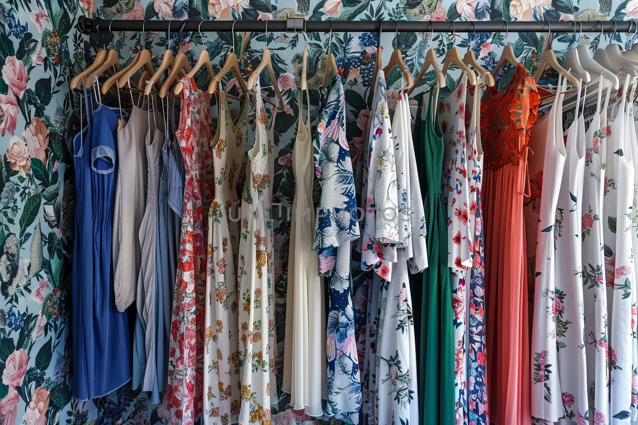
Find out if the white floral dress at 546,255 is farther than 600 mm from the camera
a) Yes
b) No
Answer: a
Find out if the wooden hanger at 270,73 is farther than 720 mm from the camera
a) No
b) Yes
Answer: b
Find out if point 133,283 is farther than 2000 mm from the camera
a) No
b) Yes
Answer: a
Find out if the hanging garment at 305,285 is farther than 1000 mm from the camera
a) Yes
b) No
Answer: a
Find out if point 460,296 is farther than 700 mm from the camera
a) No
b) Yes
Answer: b
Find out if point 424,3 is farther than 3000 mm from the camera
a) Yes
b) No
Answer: b
